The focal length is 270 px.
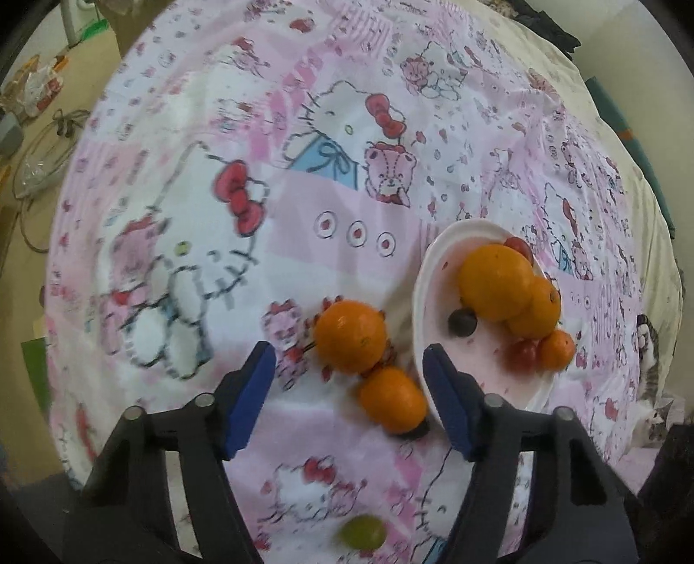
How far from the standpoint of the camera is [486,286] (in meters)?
0.179

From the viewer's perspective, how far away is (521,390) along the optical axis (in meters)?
0.205

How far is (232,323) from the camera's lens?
135mm

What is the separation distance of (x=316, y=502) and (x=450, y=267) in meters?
0.204

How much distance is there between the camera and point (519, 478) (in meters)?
0.182

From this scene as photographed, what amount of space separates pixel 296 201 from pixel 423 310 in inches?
4.39

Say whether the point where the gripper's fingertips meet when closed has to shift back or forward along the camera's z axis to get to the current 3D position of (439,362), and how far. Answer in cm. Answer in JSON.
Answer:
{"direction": "back", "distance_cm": 3.3}

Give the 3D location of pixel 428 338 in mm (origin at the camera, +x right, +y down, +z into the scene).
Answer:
(59, 44, 188)

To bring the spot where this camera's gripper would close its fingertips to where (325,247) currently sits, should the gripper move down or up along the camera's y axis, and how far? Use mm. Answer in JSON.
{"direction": "up", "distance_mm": 55}

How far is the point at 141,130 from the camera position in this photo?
141mm

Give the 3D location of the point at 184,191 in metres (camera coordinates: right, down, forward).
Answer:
(-0.095, -0.051, 0.128)

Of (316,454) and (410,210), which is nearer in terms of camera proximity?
(316,454)

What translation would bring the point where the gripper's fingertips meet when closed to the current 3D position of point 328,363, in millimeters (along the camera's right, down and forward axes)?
(-11, 14, 17)

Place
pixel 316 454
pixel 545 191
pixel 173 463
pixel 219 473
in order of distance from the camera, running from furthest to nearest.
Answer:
1. pixel 545 191
2. pixel 316 454
3. pixel 173 463
4. pixel 219 473

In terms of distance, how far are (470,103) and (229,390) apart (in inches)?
15.03

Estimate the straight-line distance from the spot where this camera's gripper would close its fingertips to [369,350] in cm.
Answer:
1.9

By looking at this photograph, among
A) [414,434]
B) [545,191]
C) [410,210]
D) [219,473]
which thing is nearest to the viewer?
[219,473]

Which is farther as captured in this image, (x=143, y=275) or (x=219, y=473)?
(x=143, y=275)

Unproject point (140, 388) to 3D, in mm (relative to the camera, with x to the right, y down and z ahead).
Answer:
(-113, 60, 104)

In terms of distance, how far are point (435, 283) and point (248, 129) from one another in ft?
0.579

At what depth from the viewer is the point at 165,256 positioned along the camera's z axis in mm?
120

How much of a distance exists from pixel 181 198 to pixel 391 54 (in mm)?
318

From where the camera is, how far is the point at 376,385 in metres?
0.146

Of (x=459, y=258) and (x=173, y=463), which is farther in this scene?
(x=459, y=258)

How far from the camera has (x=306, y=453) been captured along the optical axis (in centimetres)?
14.0

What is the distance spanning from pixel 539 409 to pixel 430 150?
0.873 ft

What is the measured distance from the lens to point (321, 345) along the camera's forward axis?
0.145 meters
